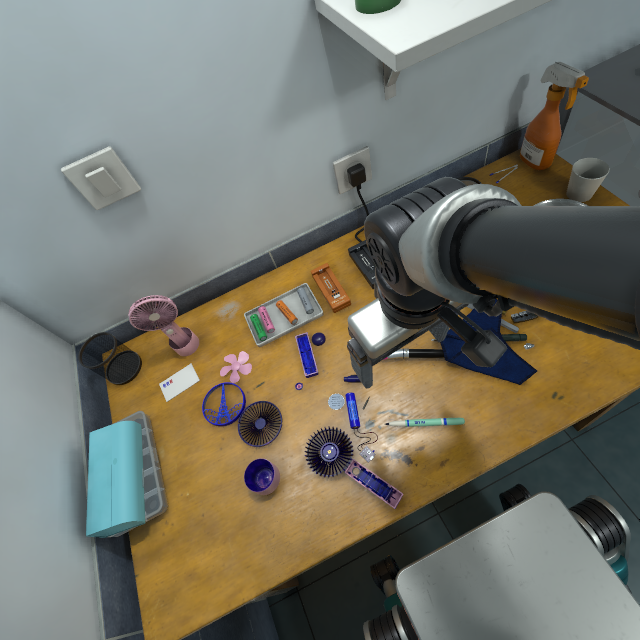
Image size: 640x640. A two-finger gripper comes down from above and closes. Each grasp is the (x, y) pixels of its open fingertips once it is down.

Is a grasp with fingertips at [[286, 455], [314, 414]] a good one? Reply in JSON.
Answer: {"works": false, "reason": "misses"}

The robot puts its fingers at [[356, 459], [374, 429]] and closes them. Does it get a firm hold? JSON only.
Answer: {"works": false, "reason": "finger_hits_object"}

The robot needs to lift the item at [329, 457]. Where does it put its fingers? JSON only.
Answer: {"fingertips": [[327, 481], [353, 436]]}

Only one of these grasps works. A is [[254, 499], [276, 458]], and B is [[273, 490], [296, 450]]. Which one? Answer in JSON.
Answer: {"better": "A", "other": "finger_hits_object"}

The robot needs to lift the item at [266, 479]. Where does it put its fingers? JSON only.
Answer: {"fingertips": [[253, 498], [274, 457]]}

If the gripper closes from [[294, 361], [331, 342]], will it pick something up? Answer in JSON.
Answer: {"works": true}

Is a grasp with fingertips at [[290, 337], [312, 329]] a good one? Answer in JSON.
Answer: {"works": false, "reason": "slips"}

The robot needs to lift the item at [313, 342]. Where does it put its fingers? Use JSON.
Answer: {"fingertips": [[294, 358], [318, 350]]}

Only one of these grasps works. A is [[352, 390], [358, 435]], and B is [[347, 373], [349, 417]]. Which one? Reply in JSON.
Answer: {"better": "A", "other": "finger_hits_object"}

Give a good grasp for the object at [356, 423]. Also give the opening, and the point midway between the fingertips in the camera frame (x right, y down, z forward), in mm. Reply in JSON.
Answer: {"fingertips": [[342, 416], [365, 412]], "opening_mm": 42, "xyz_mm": [63, 177, 742]}

